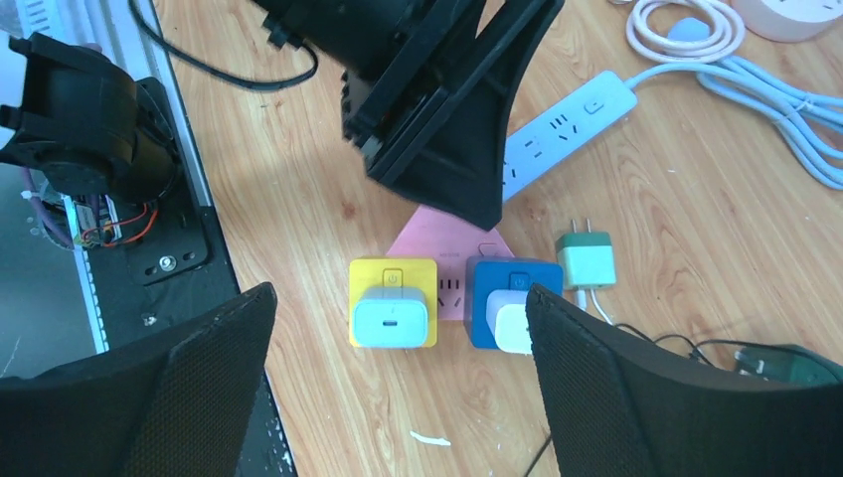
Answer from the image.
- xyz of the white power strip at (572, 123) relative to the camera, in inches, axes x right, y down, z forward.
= (5.4, -3.9, 15.0)
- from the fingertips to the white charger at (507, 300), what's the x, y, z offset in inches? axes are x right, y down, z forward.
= (2.3, 0.7, 4.0)
